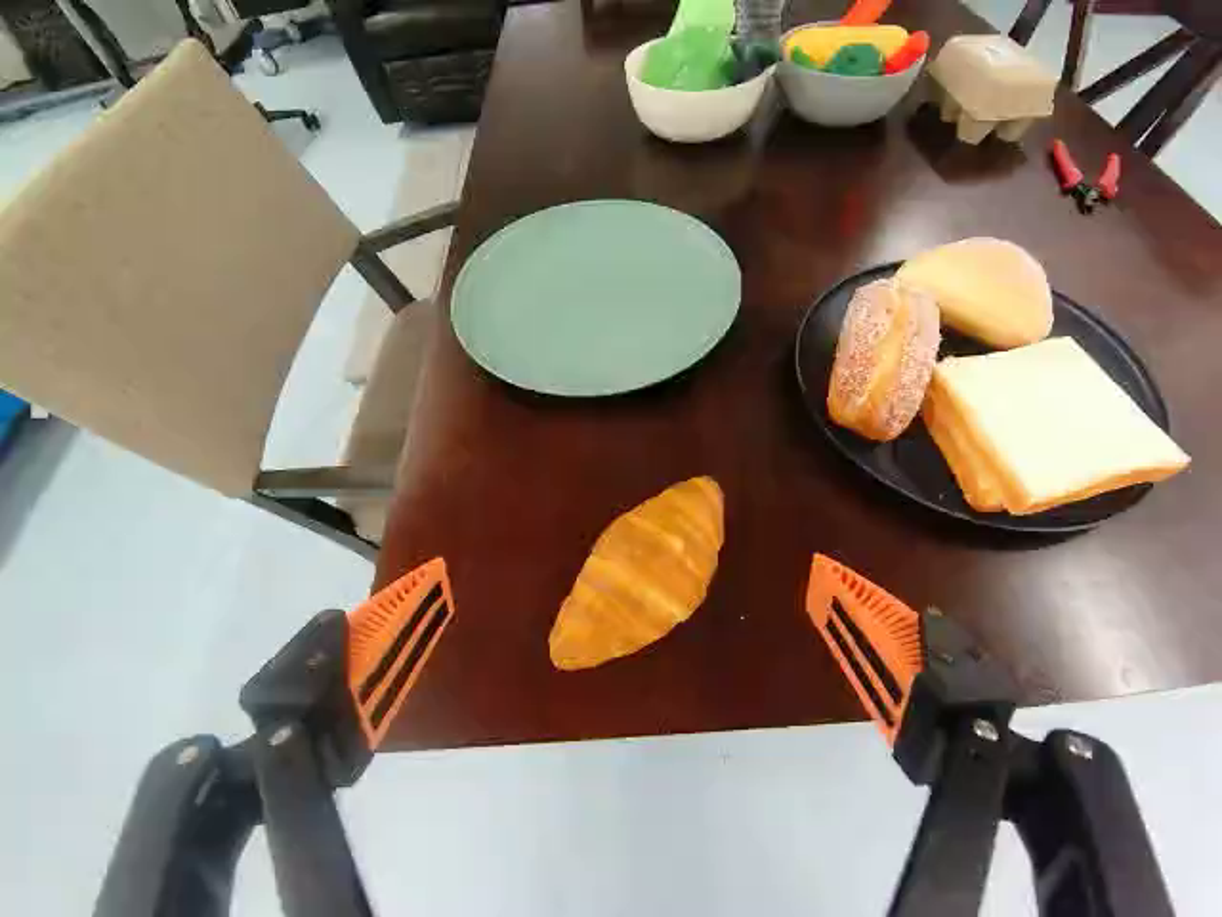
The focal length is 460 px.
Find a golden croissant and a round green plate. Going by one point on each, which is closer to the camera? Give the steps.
Golden croissant: pixel (644, 575), depth ≈ 24.7 cm
Round green plate: pixel (596, 298), depth ≈ 41.3 cm
Compare the depths: 24.7 < 41.3
Closer: golden croissant
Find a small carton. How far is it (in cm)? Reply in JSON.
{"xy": [995, 79], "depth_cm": 47.2}
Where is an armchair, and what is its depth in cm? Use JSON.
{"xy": [191, 247], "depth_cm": 45.2}
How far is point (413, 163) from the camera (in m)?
2.090
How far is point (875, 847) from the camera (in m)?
0.766
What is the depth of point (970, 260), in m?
0.333
